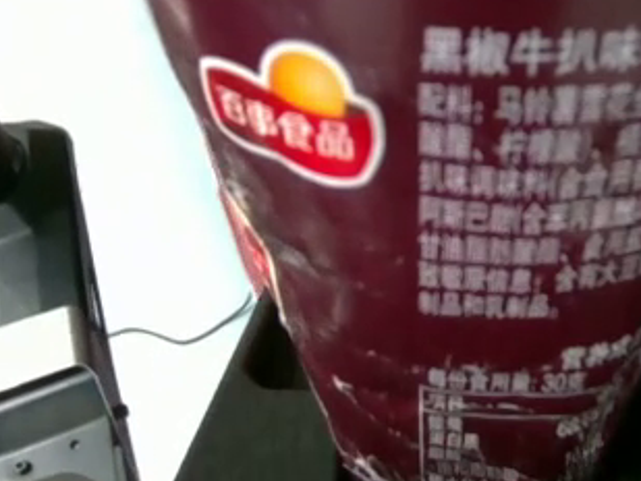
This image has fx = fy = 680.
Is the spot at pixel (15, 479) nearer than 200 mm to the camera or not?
No

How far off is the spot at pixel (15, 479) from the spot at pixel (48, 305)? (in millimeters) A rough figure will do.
117 mm

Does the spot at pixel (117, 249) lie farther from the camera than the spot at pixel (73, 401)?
Yes

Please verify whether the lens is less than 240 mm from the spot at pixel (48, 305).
No

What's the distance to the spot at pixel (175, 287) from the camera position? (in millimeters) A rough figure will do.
1432 mm

